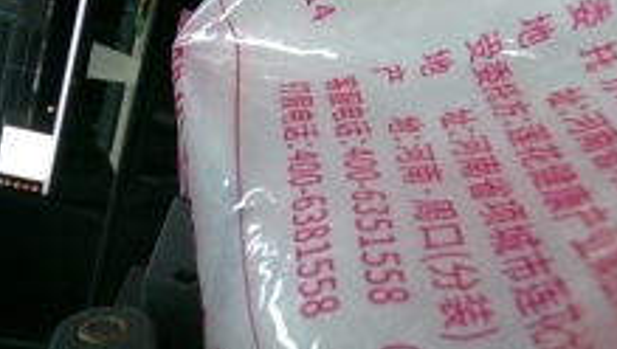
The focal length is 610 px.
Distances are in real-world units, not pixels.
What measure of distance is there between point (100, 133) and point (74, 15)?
32.2 cm

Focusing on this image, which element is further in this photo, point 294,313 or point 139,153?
point 139,153

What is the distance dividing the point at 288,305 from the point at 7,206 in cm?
191.9

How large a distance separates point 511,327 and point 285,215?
0.101ft

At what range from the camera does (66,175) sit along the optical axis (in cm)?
168.6

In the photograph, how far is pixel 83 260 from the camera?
72.17 inches

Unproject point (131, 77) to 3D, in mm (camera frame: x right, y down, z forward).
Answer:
(-376, -203, 1292)

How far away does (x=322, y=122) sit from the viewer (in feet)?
0.299

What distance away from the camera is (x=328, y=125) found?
0.298ft

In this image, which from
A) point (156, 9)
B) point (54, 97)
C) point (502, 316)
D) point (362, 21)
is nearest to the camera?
point (502, 316)

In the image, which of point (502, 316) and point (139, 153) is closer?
point (502, 316)

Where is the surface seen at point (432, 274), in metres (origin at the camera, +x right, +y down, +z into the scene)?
(0.014, 0.012, 0.071)

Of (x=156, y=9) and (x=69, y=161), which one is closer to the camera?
(x=156, y=9)

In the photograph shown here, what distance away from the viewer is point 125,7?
1.628m

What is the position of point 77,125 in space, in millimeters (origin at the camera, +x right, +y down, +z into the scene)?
(-638, -135, 1668)

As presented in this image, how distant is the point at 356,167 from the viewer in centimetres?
8.4

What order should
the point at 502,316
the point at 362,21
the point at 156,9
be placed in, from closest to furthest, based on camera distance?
the point at 502,316 → the point at 362,21 → the point at 156,9

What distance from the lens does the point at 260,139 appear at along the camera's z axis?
0.297 feet

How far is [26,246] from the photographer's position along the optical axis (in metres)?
1.798

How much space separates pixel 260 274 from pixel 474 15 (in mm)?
53

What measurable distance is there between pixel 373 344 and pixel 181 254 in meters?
0.040

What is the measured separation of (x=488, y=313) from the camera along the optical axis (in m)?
0.067

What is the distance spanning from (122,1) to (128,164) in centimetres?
63.7
